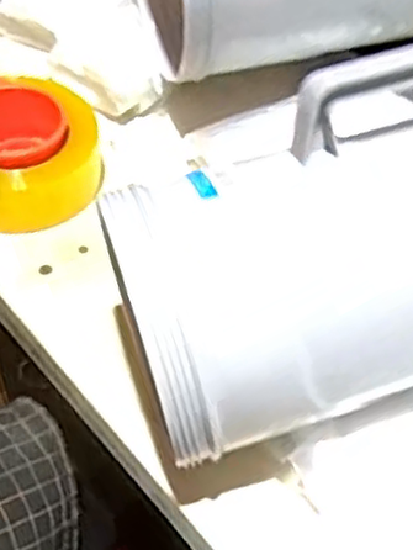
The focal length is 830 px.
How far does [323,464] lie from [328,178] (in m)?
0.176

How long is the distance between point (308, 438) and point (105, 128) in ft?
1.120

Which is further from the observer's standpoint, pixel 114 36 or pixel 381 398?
pixel 114 36

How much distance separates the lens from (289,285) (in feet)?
1.462

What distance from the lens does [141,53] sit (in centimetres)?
69.7

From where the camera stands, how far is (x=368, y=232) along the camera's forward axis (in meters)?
0.449

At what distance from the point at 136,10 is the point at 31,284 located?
0.278m

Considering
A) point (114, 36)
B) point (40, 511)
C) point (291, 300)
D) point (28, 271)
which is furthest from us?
point (114, 36)

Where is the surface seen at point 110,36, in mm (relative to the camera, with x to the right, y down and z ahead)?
(-81, -202, 721)

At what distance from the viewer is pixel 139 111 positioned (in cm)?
71.1

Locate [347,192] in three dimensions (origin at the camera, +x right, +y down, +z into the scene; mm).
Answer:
(75, -44, 444)

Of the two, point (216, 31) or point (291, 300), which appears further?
point (216, 31)

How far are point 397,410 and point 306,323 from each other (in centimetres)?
9.6

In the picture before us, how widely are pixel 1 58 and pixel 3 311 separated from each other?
314 millimetres

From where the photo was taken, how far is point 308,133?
43.3cm

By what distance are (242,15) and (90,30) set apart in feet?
0.593

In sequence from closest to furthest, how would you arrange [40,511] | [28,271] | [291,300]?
[291,300] → [40,511] → [28,271]

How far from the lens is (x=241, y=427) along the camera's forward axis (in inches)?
17.57

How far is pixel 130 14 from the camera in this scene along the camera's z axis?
0.733m

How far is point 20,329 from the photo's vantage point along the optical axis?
576mm

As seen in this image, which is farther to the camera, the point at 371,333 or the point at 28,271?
the point at 28,271

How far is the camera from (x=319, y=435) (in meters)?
0.478

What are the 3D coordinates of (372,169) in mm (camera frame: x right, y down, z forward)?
(90, -57, 449)
